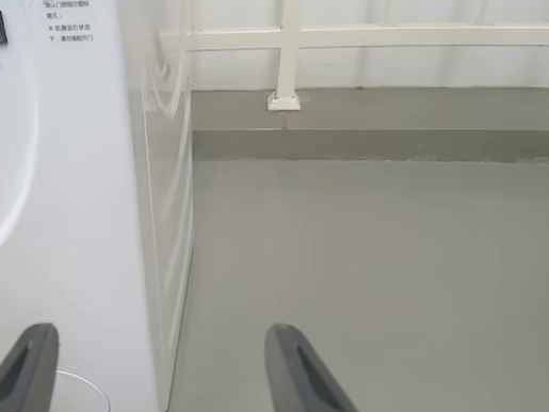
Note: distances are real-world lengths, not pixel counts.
Prompt: How much distance lies between point (x=357, y=35) and point (x=516, y=129), point to point?
Response: About 35.1cm, straight-line.

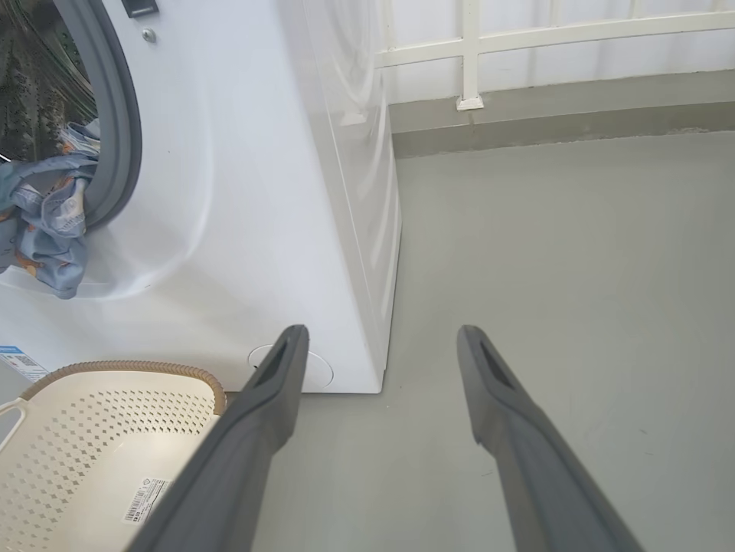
Prompt: How much distance lies between point (x=517, y=238) and point (x=256, y=450), point to point?
Response: About 68.1cm, straight-line.

